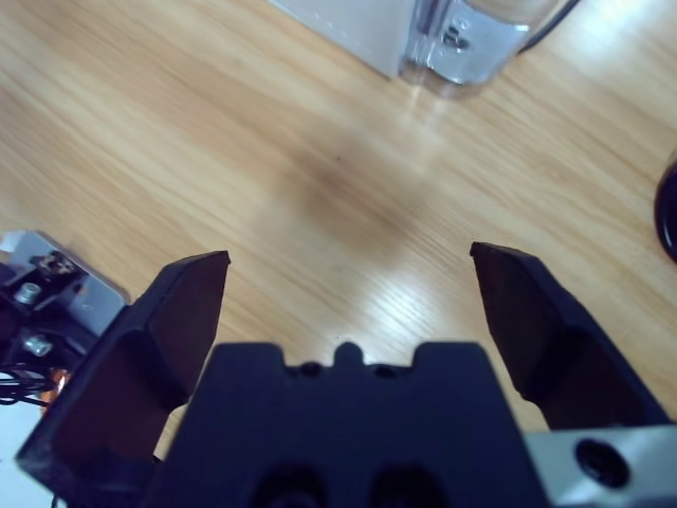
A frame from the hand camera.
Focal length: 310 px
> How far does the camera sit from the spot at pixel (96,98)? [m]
0.263 metres.
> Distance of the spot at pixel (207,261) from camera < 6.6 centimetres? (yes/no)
No.
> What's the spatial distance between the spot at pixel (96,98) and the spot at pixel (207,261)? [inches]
10.8 inches.
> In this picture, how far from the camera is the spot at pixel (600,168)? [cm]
24.9 centimetres.
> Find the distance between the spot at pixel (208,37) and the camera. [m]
0.258 metres.
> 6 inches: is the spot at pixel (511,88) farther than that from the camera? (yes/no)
Yes.
